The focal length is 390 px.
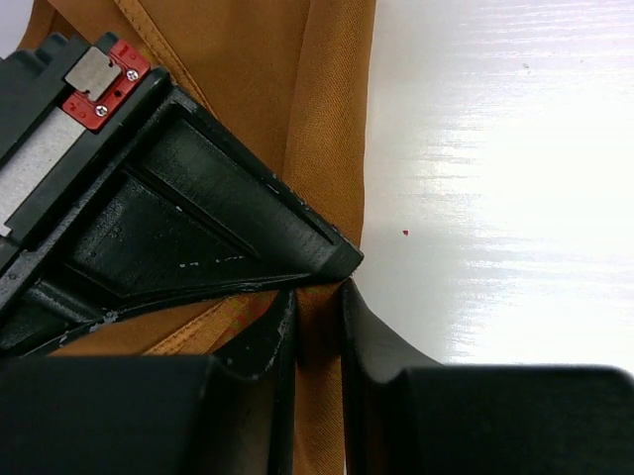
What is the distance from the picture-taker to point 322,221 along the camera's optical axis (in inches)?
4.87

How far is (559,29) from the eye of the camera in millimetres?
132

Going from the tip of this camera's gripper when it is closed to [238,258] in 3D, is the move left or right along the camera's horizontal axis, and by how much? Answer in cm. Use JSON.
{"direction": "left", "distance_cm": 2.4}

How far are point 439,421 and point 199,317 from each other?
0.484 feet

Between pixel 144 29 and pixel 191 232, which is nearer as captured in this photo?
pixel 191 232

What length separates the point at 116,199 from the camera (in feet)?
0.332

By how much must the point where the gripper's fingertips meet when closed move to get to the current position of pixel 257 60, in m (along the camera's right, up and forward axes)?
(-0.026, 0.093, 0.011)

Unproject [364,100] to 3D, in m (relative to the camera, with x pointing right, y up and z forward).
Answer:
(0.015, 0.051, 0.142)

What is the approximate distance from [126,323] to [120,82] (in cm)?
11.8

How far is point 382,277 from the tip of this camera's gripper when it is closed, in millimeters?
25

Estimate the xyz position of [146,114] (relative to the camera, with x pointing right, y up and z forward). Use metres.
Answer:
(-0.041, 0.029, 0.091)

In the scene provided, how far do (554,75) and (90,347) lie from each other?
0.701ft

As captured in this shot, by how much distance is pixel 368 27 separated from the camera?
0.139 m

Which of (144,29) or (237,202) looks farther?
(144,29)

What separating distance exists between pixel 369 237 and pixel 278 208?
4.7 cm

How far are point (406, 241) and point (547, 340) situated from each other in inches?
2.38

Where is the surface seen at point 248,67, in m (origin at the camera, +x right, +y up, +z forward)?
(-0.031, 0.072, 0.162)

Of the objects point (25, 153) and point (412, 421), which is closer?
point (412, 421)

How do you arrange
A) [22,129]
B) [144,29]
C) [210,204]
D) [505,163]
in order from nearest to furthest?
[22,129], [210,204], [505,163], [144,29]

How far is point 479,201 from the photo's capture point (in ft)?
0.462

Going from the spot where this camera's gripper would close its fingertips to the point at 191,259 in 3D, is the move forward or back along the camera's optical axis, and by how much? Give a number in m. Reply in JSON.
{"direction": "back", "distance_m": 0.036}

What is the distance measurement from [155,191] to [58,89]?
32mm

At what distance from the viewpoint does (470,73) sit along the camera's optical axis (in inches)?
5.52

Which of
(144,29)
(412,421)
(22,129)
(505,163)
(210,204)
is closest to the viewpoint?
(412,421)

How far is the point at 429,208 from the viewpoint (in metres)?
0.146

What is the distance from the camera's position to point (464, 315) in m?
0.144

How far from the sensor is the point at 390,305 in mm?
151
